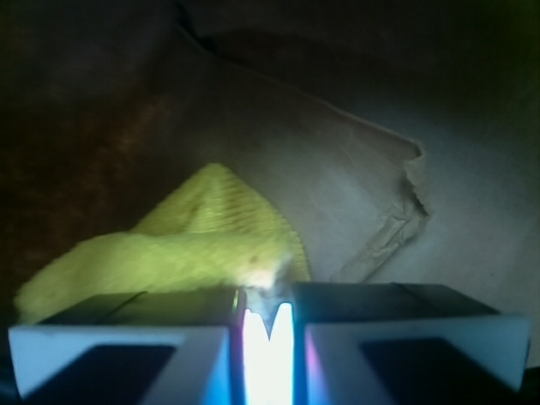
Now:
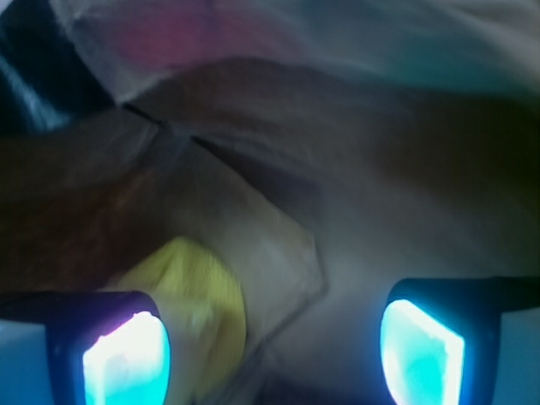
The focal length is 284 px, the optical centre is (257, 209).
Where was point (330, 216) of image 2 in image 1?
[422, 128]
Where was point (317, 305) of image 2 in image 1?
[415, 253]
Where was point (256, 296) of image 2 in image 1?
[323, 248]
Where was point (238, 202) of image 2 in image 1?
[287, 124]
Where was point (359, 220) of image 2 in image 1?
[464, 130]
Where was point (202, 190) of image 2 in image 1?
[235, 116]
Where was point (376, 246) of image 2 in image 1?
[491, 163]
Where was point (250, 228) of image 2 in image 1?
[307, 157]
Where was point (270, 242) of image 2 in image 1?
[337, 171]
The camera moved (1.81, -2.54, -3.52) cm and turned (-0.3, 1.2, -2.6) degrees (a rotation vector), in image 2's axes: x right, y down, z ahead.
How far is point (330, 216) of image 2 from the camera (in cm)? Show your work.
Same point in image 1: (422, 128)
Lens distortion: too large to triangulate
Depth ≈ 11.8 cm
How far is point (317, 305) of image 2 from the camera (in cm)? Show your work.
Same point in image 1: (415, 253)
Lens distortion: small
Corrected for the turn = (415, 253) rotated by (0.3, -1.2, 2.6) degrees = (405, 258)
Parallax in x = 405 − 317 = 88 px
Pixels from centre = 405 − 257 = 148 px
Depth = (focal length × move right − pixels from centre × move ahead) / parallax = (284 × 1.81 − 148 × (-3.52)) / 88 = (514.04 − (-520.96)) / 88 = 1035 / 88 = 11.8 cm
